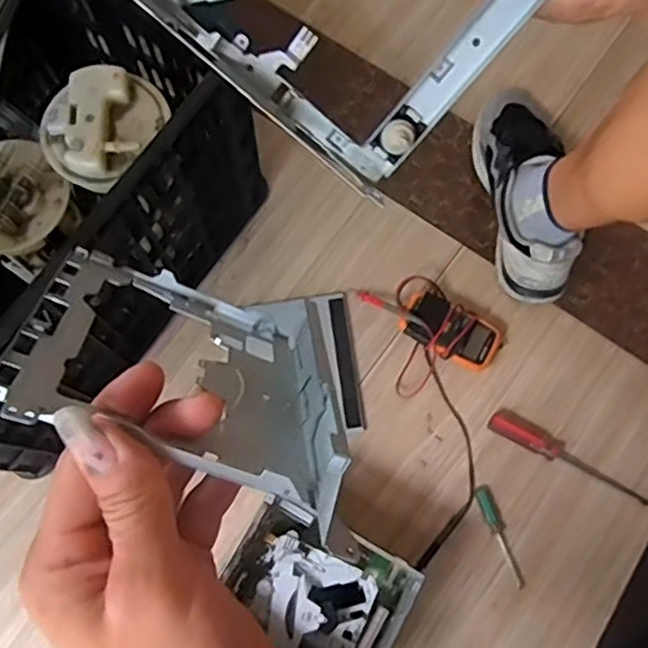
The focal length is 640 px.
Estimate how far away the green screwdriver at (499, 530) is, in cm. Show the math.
Edge pixels: (479, 486), (522, 589)
Physical size parallel to the image plane ≈ 12.6 cm
Apparent size = √((522 - 479)² + (589 - 486)²) = 112 px
Distance = focal length · physical size / apparent size = 640 · 12.6 / 112 = 72.0 cm
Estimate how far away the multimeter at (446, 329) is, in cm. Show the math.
Edge pixels: (401, 302), (494, 358)
Physical size parallel to the image plane ≈ 13.1 cm
Apparent size = √((494 - 401)² + (358 - 302)²) = 109 px
Distance = focal length · physical size / apparent size = 640 · 13.1 / 109 = 76.9 cm
